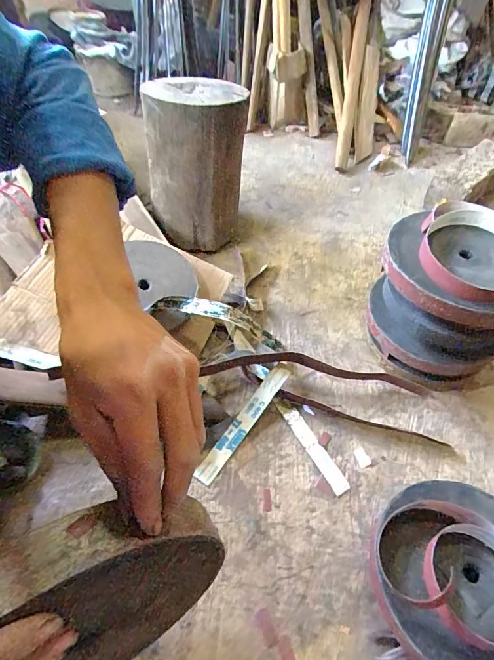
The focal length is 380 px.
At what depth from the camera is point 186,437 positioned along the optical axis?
203 millimetres

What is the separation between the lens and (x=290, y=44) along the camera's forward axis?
3.625ft

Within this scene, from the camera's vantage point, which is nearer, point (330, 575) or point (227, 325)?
point (330, 575)

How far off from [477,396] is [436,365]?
0.159m

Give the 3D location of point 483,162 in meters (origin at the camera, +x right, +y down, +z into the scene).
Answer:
(0.639, -0.452, 1.022)

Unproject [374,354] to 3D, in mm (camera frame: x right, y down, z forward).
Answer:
(244, 47, 724)

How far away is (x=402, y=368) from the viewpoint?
669 mm

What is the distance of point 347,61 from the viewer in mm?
1144

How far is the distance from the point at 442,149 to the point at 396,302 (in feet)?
3.234

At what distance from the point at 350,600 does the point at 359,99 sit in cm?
132.7

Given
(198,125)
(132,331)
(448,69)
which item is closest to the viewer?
(132,331)

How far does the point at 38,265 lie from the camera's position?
68.8 centimetres

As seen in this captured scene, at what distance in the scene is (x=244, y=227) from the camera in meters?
0.987

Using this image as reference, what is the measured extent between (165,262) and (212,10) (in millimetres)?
1026

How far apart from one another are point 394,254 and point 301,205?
55.0 cm

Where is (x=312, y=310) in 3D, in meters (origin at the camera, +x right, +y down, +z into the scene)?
(0.138, -0.041, 0.801)

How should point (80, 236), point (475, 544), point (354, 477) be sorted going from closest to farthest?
point (80, 236) → point (475, 544) → point (354, 477)

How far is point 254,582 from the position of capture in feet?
1.612

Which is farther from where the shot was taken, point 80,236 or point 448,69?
point 448,69

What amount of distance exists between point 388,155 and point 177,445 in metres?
1.261

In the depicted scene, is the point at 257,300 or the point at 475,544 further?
the point at 257,300

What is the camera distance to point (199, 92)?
29.93 inches

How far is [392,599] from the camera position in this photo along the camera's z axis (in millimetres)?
446
